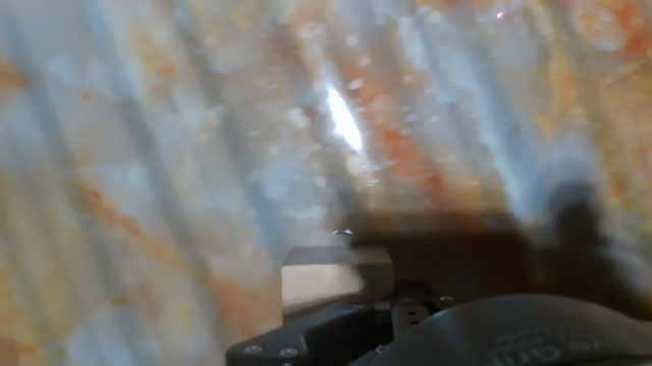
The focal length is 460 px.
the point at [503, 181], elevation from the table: 0 centimetres.
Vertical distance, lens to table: 24 centimetres.
